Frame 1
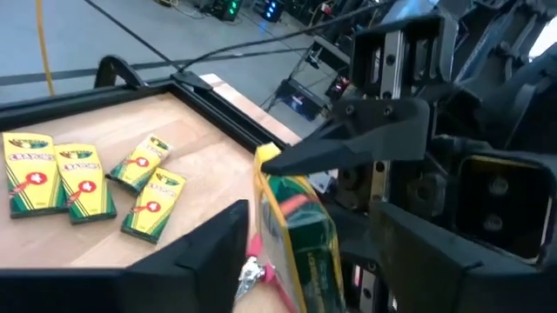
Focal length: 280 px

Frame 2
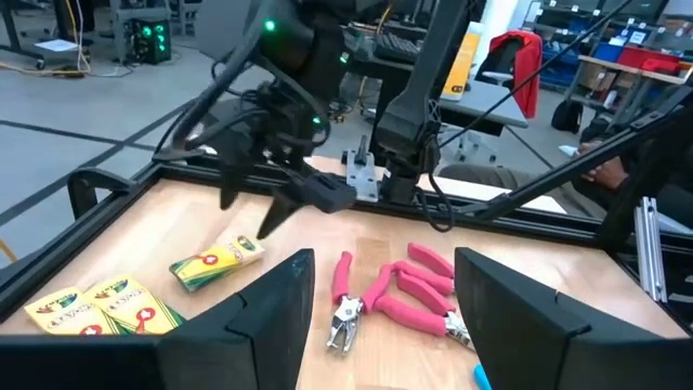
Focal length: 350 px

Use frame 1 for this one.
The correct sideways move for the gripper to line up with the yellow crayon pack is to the left.
